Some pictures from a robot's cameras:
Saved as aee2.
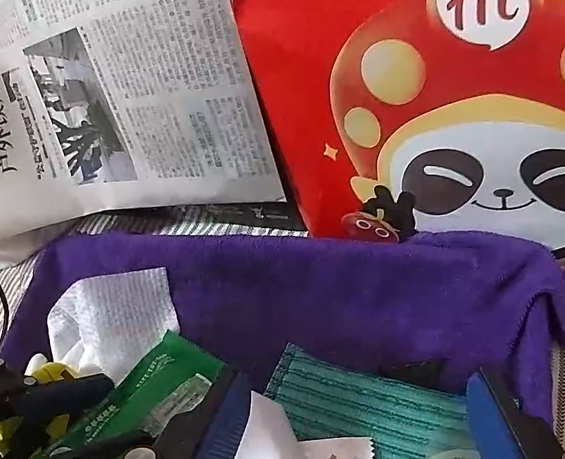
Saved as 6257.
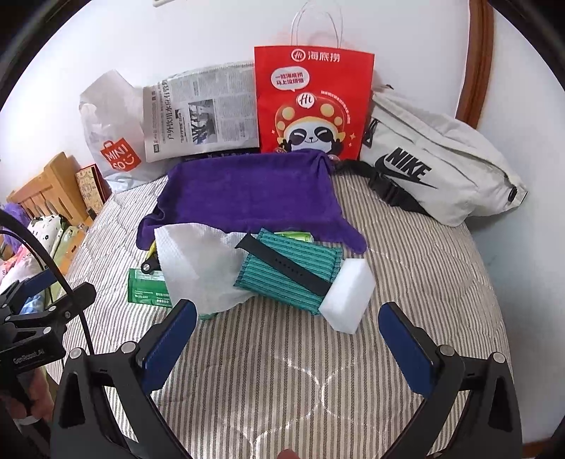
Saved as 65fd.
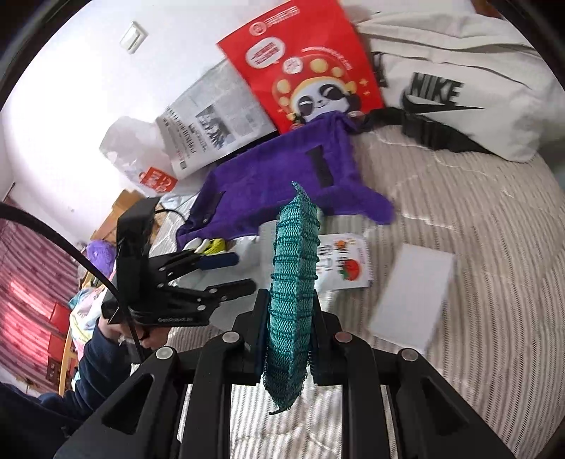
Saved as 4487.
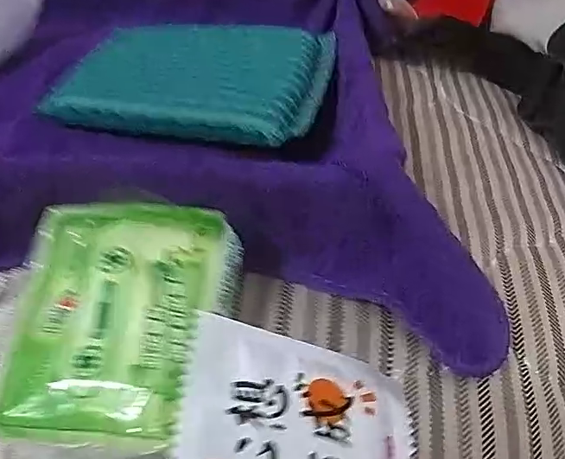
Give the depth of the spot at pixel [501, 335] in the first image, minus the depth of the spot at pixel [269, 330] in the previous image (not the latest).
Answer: 4.0 inches
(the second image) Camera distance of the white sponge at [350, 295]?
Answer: 9.1 inches
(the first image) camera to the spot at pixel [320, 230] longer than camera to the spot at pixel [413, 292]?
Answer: yes
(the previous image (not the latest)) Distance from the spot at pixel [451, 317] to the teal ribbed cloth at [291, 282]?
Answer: 6.2 inches
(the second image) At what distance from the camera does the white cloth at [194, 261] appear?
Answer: 8.9 inches
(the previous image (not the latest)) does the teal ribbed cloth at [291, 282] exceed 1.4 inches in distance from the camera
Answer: yes
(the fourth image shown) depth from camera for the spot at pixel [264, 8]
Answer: 11.7 inches
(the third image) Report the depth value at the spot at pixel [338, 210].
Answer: 10.0 inches
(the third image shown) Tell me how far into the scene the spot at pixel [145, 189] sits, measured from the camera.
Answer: 20.9 inches
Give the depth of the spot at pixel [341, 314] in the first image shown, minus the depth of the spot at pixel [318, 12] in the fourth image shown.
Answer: -2.3 inches
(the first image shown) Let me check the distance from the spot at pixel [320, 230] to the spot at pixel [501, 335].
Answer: 4.7 inches
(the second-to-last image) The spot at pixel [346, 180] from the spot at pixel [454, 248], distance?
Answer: 5.5 inches
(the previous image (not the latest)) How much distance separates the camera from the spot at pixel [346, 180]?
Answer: 9.2 inches
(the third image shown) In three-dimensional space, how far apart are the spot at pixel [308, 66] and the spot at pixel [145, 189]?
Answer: 21.0 inches
